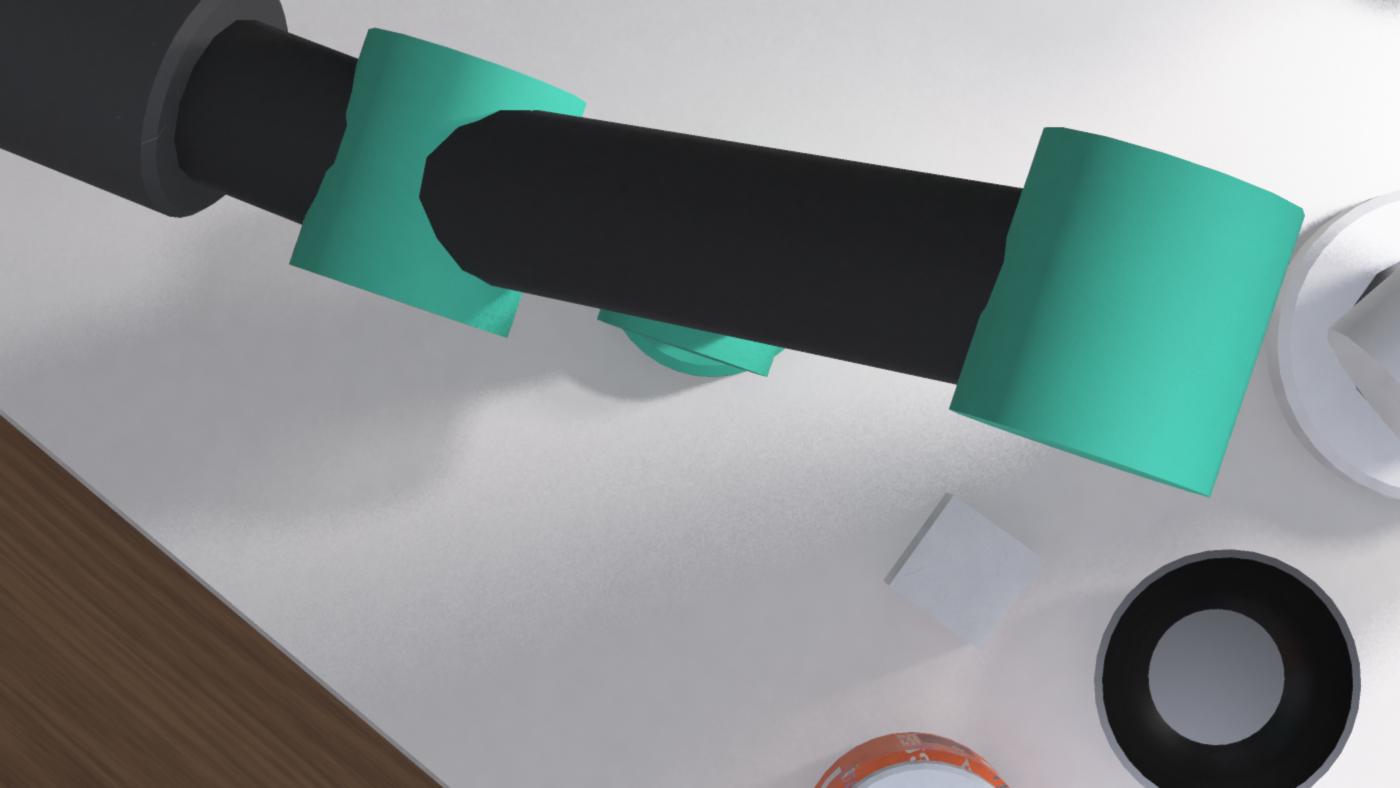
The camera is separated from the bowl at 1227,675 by 5 feet.
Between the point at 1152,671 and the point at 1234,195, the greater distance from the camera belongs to the point at 1152,671.
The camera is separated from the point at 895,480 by 5 feet.
